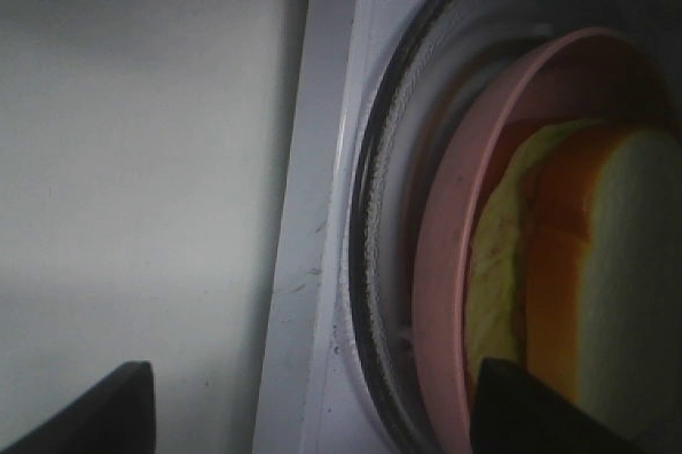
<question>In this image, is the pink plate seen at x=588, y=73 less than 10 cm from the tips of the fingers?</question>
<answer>no</answer>
